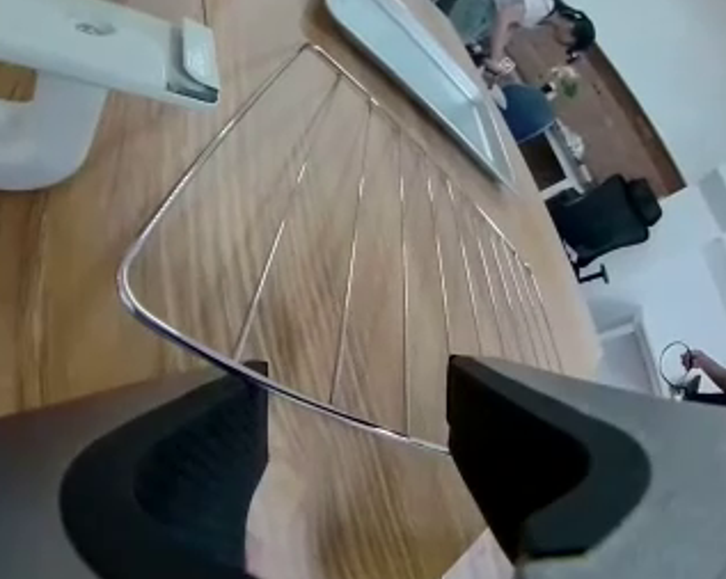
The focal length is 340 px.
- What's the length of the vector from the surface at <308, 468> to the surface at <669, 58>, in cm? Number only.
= 336.5
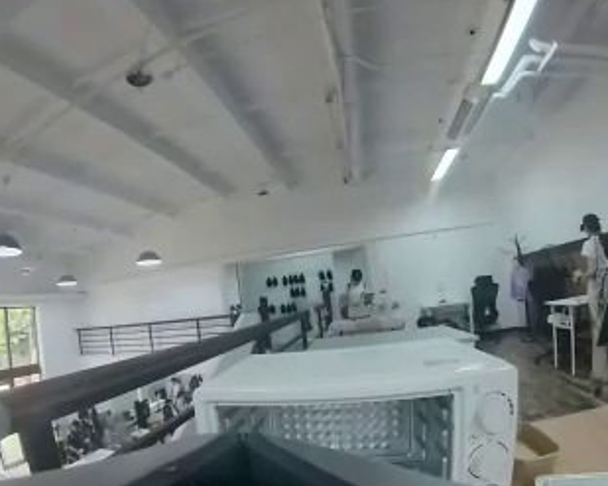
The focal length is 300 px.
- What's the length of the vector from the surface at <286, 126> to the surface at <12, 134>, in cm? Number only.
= 389.9
